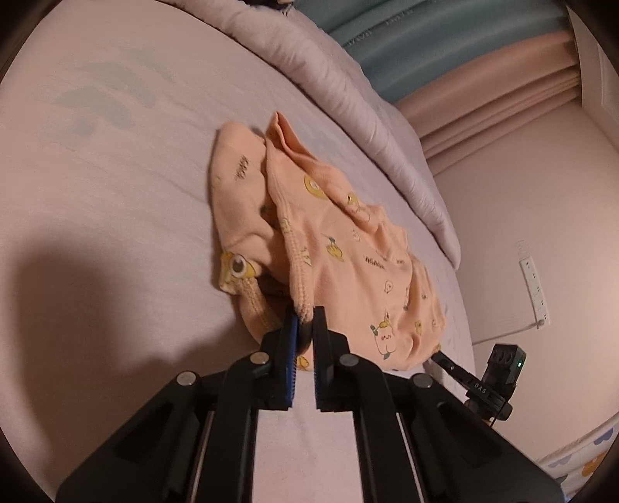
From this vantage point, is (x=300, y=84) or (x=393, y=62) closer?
(x=300, y=84)

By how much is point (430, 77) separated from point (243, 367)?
5.021 ft

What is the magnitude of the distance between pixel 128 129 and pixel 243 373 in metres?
0.159

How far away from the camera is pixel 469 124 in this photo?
113.2 centimetres

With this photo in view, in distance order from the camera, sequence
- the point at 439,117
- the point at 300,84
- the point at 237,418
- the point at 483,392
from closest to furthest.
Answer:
the point at 237,418 → the point at 483,392 → the point at 300,84 → the point at 439,117

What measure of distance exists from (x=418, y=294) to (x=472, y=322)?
3.911 ft

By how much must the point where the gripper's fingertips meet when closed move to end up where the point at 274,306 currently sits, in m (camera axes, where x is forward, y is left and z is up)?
(0.001, 0.020, 0.005)

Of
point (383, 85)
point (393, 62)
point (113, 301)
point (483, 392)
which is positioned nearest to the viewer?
point (113, 301)

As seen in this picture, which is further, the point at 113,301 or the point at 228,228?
the point at 228,228

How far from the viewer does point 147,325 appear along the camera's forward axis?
0.291 feet

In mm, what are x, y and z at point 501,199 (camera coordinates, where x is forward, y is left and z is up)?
(1145, -1243, 350)

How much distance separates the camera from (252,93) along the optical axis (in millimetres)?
239

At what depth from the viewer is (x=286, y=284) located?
0.437 feet

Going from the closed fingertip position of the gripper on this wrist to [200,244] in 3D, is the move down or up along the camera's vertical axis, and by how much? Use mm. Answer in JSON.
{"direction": "up", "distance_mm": 40}

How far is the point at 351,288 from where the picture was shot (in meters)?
0.165

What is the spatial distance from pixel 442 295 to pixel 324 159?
1.594ft

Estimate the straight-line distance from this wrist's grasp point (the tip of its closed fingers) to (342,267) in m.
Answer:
0.052

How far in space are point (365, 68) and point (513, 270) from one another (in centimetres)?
138.3

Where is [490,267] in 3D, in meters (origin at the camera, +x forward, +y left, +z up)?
(1.123, -1.073, -0.080)

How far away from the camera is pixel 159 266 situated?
4.11 inches

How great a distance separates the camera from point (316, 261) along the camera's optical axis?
0.496 ft

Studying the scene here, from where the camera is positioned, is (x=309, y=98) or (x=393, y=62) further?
(x=393, y=62)

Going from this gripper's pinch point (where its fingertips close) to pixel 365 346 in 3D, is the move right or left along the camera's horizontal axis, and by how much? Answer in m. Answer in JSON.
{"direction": "right", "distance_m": 0.041}

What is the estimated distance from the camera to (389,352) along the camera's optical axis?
0.186 meters

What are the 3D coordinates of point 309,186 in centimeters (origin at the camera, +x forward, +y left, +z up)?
(18.8, 0.1, 5.5)

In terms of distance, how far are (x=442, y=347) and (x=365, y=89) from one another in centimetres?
83.7

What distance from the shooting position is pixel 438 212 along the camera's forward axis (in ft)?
2.220
